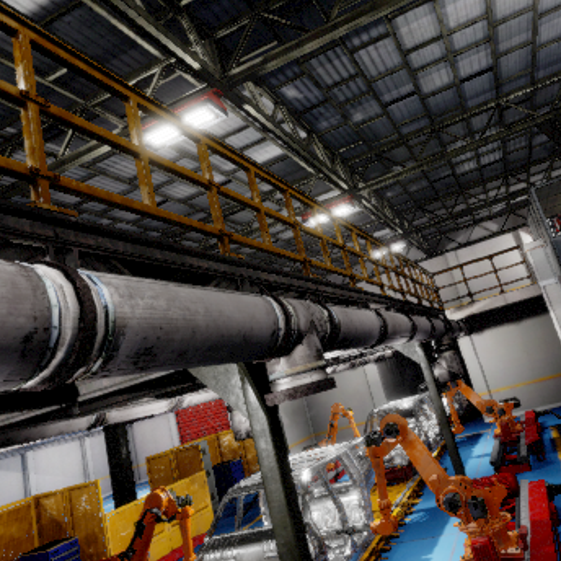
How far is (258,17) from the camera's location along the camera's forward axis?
8521mm

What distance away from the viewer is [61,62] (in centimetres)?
352

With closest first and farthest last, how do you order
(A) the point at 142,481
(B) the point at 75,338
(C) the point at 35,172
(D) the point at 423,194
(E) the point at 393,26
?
(B) the point at 75,338, (C) the point at 35,172, (E) the point at 393,26, (D) the point at 423,194, (A) the point at 142,481

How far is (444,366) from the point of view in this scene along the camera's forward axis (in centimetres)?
1230

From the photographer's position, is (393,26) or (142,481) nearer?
(393,26)

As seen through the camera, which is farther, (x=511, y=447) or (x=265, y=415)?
(x=511, y=447)

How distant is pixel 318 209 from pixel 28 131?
5245 mm

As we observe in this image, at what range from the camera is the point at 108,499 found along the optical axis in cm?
3120

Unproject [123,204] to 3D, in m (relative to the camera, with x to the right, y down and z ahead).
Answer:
(-1.07, -0.54, 3.61)

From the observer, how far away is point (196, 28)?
8487 mm

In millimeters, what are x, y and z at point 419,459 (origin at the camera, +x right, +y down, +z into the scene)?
(1982, 2468, 7473)

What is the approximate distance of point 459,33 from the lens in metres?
10.6

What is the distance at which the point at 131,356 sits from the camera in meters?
2.47

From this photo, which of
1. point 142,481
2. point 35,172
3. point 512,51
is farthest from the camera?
point 142,481

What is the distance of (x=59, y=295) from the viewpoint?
2.12 m

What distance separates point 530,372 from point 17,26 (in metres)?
20.2

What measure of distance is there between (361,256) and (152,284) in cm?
702

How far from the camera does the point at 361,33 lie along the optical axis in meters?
9.84

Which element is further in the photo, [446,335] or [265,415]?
[446,335]

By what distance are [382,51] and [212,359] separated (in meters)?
9.49

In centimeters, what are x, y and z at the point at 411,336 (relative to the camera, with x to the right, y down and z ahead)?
(215, 88, 844)

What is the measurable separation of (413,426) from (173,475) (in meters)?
7.29

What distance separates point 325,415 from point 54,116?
68.0 feet
